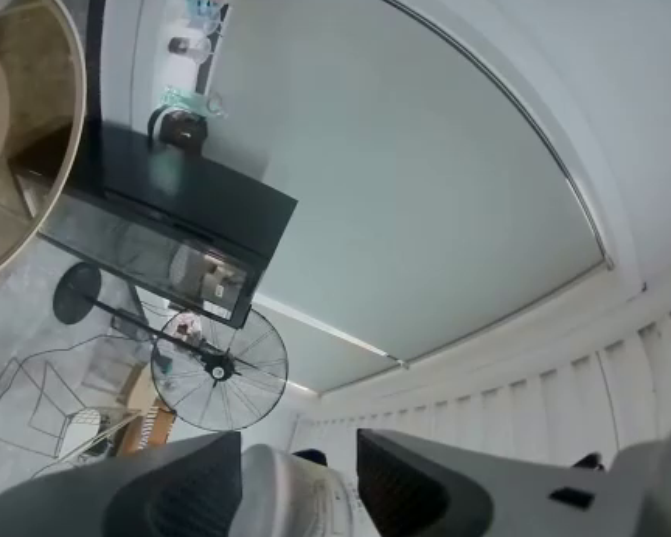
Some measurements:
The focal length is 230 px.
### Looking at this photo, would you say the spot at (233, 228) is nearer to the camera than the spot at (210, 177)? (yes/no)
Yes.

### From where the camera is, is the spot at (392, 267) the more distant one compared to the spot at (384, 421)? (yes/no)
No.

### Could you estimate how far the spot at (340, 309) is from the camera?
About 5.5 feet.

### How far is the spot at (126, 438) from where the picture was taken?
About 5.2 feet.

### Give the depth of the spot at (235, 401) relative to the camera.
About 3.8 feet.

